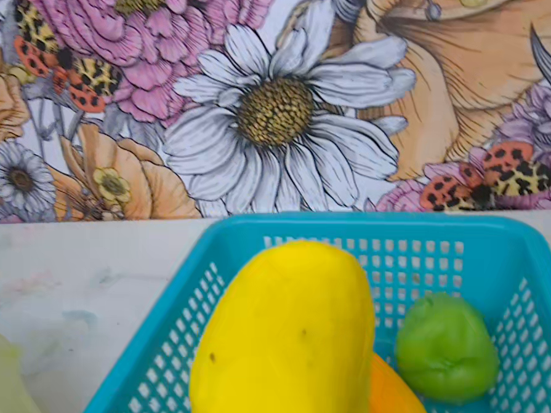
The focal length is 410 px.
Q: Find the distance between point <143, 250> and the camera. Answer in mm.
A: Around 553 millimetres.
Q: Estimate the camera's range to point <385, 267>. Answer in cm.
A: Around 34.6 centimetres.
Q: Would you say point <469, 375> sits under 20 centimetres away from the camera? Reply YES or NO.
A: NO.
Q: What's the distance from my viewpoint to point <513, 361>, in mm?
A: Around 268 millimetres.
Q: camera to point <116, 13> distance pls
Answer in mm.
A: Around 520 millimetres.
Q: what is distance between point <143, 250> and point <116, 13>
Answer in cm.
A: Around 27.8 centimetres.
